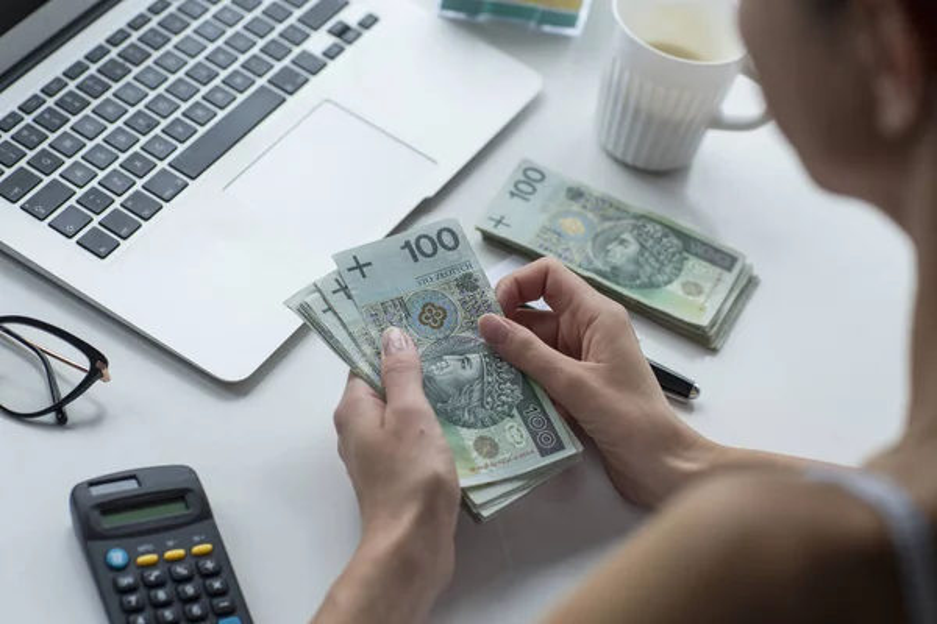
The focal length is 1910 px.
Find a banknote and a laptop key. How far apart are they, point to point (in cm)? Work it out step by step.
Banknote: pixel (622, 251), depth ≈ 96.4 cm
Laptop key: pixel (227, 133), depth ≈ 96.5 cm
Gap across the image ≈ 20.9 cm
Depth gap = 96.5 - 96.4 = 0.1 cm
Distance = √(gap across the image² + depth gap²) = √(20.9² + 0.1²) = 20.9 cm
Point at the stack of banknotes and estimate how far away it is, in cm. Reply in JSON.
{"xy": [448, 354], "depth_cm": 87.6}
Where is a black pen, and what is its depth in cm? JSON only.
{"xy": [667, 379], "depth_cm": 90.6}
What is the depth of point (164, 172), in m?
0.943
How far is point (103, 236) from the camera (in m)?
0.912
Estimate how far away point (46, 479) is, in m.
0.846
